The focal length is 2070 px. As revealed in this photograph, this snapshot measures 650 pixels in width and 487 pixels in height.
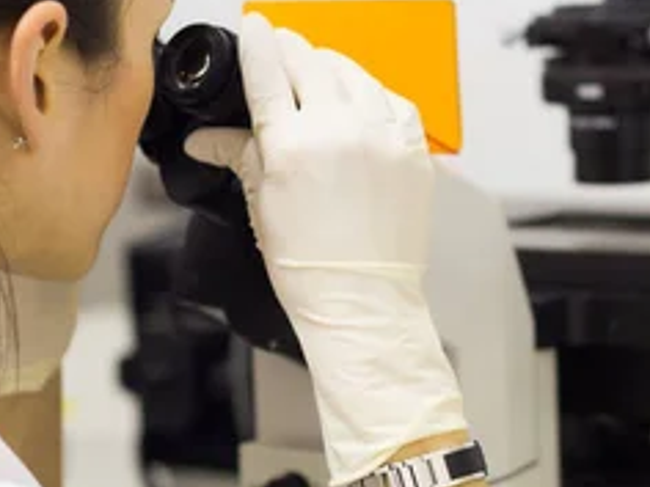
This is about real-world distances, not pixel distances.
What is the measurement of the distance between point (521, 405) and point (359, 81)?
0.31m

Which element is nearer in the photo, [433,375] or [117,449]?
[433,375]

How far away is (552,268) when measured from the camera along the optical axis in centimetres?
152

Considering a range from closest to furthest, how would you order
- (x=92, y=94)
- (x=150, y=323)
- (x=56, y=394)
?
1. (x=92, y=94)
2. (x=56, y=394)
3. (x=150, y=323)

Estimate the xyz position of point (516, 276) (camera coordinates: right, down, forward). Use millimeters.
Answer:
(128, 22, 1393)

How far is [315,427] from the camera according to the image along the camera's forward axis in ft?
4.69

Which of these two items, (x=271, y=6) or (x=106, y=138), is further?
(x=271, y=6)

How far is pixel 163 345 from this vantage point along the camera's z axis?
2.26 meters

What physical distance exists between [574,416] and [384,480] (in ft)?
1.42

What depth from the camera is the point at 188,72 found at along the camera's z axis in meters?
1.18

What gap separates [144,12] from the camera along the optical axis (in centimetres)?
110

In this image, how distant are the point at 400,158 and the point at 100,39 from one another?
0.20 meters

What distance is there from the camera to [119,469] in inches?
100

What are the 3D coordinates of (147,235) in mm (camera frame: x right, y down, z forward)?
(-233, -11, 2713)

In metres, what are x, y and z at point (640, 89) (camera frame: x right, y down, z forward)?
(0.23, -0.11, 1.52)

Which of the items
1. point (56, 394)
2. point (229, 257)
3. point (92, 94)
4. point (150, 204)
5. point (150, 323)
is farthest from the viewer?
point (150, 204)

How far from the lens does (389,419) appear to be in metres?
1.15

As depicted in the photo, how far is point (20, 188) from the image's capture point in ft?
3.48

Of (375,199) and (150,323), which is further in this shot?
(150,323)

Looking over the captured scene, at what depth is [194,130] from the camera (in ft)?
3.97

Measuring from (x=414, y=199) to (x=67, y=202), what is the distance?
0.70 ft

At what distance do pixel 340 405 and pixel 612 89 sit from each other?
0.45 meters

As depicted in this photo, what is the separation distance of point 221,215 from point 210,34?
0.41ft
